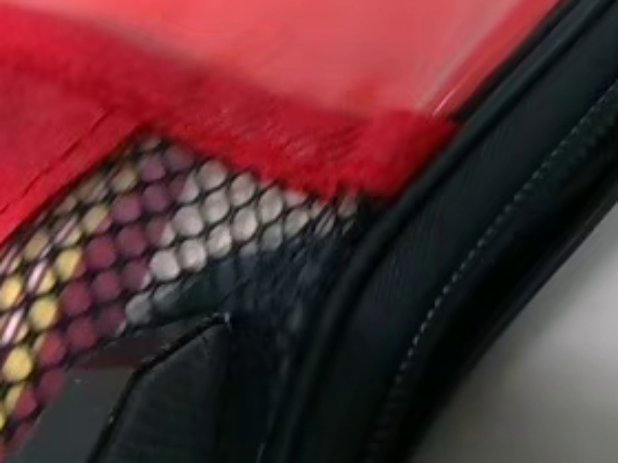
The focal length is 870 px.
What's the depth to the spot at (x=460, y=270) in m? Just the number. Answer: 0.097
Tell me how far into the scene the spot at (x=506, y=93) sits, measured from the camera. I need it in m. Just the number. Answer: 0.096
Distance of the spot at (x=517, y=104) from camera < 0.07 metres? (yes/no) Answer: No.
Can you estimate how far the spot at (x=517, y=104) is from the spot at (x=506, y=181) in m? Just the number. Answer: 0.009
So how far away from us is the spot at (x=601, y=87) in this picture in m? Just the number. Answer: 0.097
what is distance of the spot at (x=506, y=181) to the camera
I need it in m. Just the number. Answer: 0.096
How far into the scene is the spot at (x=374, y=309), counting from the camera in m? Just the number. Answer: 0.094
Say the depth of the spot at (x=84, y=173). I need it in m. Just the number. Answer: 0.111
